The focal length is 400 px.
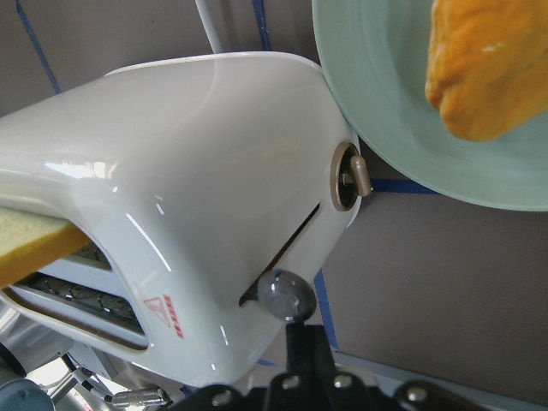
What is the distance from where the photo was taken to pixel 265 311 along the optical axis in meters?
0.167

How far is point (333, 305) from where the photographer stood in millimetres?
356

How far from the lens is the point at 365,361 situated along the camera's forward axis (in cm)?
37.5

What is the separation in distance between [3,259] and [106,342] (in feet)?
0.270

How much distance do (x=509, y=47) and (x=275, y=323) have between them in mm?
149

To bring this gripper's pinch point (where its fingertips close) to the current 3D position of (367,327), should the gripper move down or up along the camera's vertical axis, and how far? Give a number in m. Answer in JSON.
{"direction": "down", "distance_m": 0.050}

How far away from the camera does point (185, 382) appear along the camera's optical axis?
189 millimetres

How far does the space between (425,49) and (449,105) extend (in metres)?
0.043

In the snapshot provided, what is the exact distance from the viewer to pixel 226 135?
163mm

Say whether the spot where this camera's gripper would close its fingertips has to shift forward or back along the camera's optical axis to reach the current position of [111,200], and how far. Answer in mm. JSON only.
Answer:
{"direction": "back", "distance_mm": 22}

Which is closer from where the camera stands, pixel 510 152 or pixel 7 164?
pixel 7 164

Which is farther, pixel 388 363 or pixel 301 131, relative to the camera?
pixel 388 363

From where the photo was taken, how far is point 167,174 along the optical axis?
140 millimetres

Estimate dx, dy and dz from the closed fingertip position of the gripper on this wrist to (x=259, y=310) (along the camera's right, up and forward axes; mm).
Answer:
(-19, 16, 4)

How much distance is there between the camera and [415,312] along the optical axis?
12.36 inches

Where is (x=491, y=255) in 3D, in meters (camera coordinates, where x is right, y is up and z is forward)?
(0.138, -0.034, 0.256)

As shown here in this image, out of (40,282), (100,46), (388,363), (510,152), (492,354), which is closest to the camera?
(510,152)

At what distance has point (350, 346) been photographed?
1.233ft

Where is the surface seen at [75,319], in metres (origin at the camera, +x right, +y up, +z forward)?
(-0.119, -0.068, 0.231)

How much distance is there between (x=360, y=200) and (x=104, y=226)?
165mm

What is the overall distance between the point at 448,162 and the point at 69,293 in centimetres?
23.6

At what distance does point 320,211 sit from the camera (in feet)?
0.675

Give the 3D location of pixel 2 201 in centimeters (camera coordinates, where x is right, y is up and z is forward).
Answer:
(-12.6, 0.1, 18.0)

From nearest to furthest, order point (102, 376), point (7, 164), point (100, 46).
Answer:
point (7, 164) → point (100, 46) → point (102, 376)

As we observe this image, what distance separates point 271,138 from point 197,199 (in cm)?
5.2

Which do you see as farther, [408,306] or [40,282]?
[408,306]

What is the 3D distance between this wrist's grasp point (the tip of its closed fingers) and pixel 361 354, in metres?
0.240
